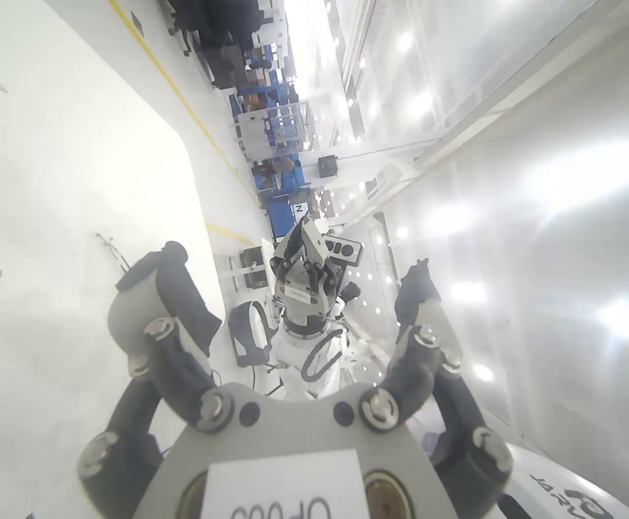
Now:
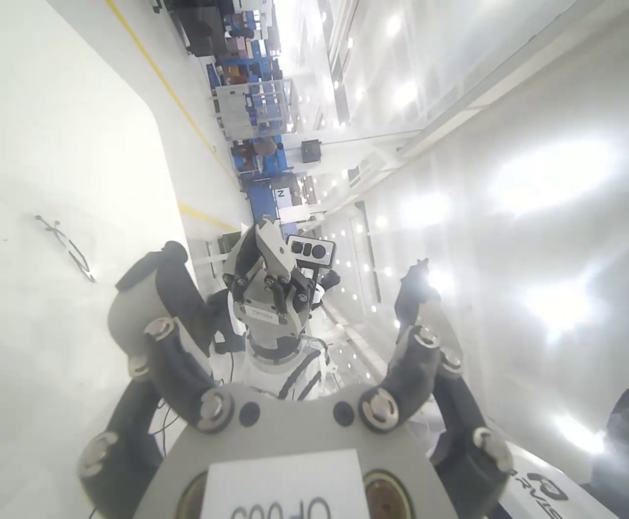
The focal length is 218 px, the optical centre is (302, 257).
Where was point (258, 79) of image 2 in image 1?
[276, 104]
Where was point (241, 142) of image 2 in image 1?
[260, 162]
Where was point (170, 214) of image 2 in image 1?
[199, 230]
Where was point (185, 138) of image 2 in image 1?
[211, 162]
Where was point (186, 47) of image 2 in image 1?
[212, 82]
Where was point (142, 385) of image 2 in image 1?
on the gripper
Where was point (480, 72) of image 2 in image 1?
[498, 78]
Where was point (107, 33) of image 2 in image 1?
[146, 77]
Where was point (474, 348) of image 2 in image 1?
[514, 366]
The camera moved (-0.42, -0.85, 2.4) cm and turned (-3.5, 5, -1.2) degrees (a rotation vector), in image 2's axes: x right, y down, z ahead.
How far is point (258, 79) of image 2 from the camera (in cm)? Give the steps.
In image 1: (276, 104)
Lens distortion: small
Without the rotation = (276, 104) rotated by (3.5, -5, 1.2) degrees = (258, 80)
Parallax in y = 80 - 79 = 1 px, too small to triangulate
Depth by eye ≈ 497.8 cm
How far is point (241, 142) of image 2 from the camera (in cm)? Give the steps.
In image 1: (260, 162)
Lens distortion: small
Without the rotation = (260, 162) rotated by (3.5, -5, 1.2) degrees = (241, 142)
Parallax in x = 241 - 241 = 0 px, too small to triangulate
Depth by eye ≈ 522.3 cm
